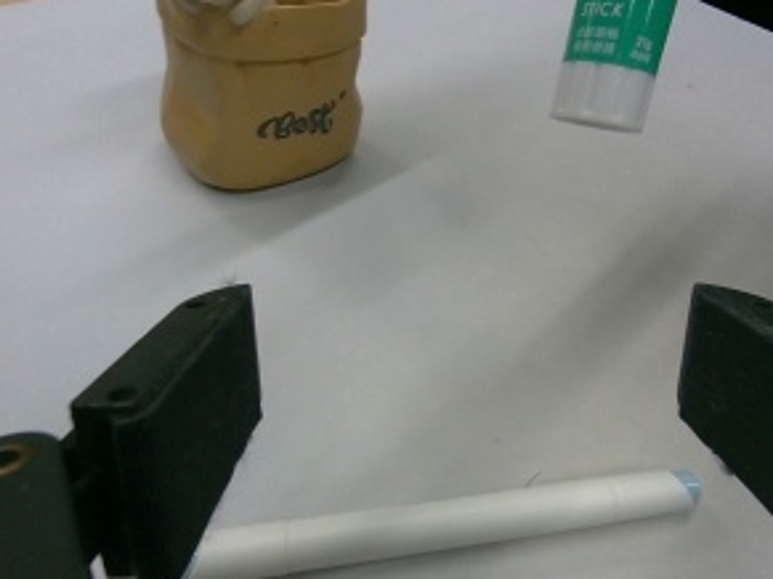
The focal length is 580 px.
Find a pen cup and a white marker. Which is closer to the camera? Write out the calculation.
Pen cup: at (261, 104), depth: about 21.4 cm
White marker: at (274, 548), depth: about 14.4 cm
Compare the depths: 14.4 < 21.4
Answer: white marker
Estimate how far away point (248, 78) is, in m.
0.20
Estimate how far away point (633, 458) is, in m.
0.18
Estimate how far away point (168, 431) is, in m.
0.07
